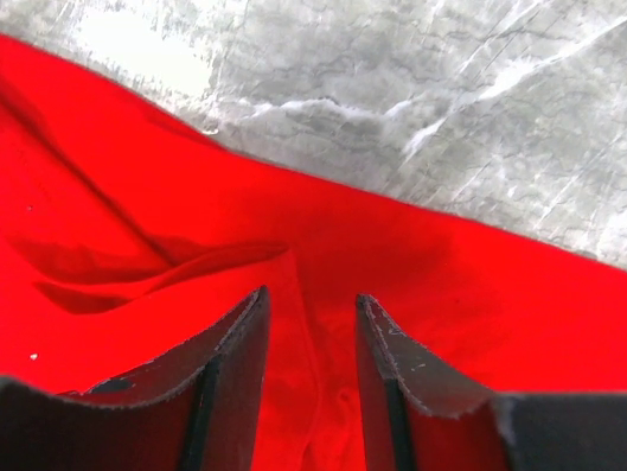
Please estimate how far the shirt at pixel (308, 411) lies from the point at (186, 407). 15.3 centimetres.
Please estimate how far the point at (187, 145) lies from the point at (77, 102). 4.0 centimetres.
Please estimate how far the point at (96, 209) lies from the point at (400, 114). 12.3 centimetres.
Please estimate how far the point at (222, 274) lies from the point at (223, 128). 5.7 centimetres.
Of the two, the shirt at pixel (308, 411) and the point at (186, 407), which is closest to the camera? The point at (186, 407).
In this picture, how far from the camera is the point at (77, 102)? 16.6 centimetres.
